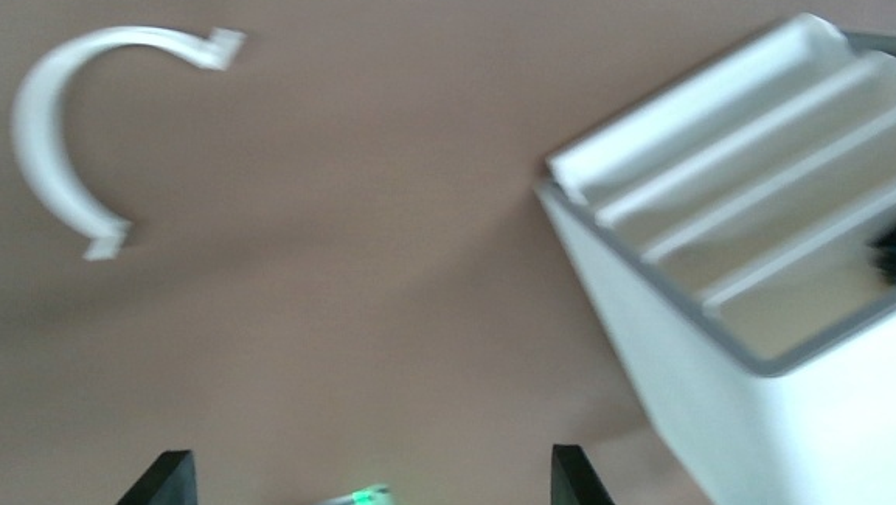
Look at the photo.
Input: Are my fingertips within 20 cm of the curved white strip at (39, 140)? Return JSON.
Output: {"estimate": false}
